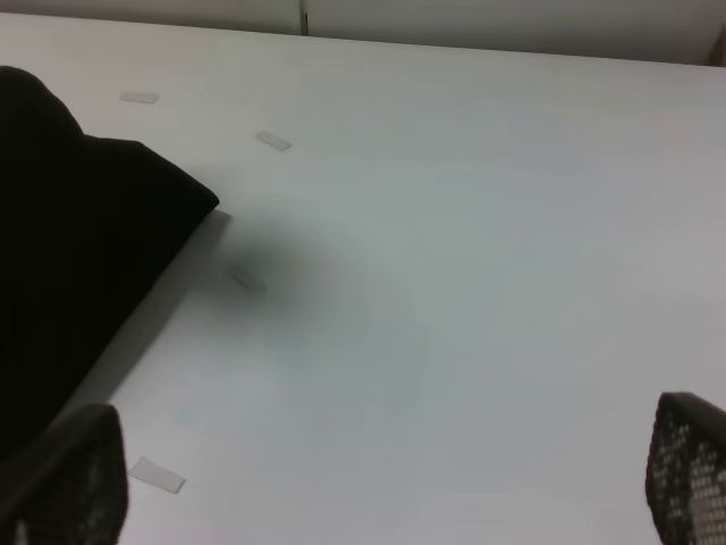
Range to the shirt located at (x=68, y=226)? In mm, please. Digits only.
388
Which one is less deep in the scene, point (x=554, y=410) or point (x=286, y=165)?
point (x=554, y=410)
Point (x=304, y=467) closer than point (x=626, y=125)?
yes
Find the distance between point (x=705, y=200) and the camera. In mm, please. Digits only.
537
